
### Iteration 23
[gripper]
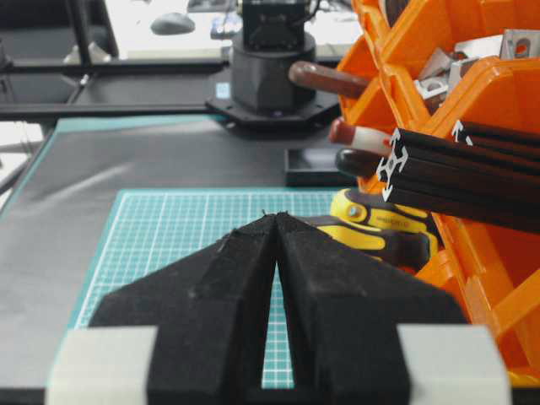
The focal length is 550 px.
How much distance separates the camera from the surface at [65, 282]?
About 0.494 meters.
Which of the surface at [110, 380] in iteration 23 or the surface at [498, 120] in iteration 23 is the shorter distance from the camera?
The surface at [110, 380] in iteration 23.
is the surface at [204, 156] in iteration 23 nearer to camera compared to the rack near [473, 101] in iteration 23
No.

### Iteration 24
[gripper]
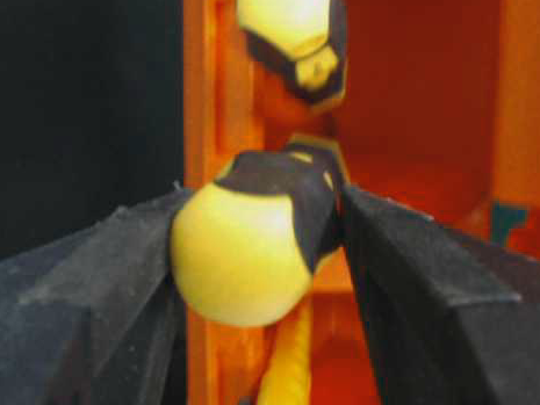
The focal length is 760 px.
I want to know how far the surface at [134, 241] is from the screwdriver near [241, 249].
About 0.021 meters.
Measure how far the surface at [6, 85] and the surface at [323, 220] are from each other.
About 0.227 meters.
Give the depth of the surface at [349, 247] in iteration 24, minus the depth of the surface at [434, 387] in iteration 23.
0.081 meters.
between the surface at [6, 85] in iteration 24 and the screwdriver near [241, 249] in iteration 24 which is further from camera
The surface at [6, 85] in iteration 24.
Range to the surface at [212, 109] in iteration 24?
About 0.209 meters.
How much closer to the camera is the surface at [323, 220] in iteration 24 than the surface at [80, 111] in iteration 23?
0.582 meters.
